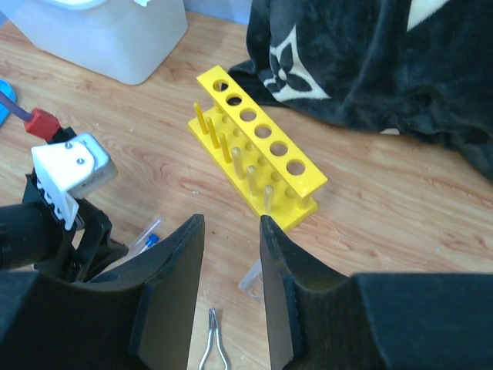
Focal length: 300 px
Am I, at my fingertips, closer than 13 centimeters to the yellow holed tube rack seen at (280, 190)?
no
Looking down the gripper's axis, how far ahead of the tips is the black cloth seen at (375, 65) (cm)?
22.5 centimeters
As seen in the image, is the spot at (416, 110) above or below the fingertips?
above
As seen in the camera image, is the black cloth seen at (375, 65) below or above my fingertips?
above
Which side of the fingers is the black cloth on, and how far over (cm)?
right by 14.9 centimeters
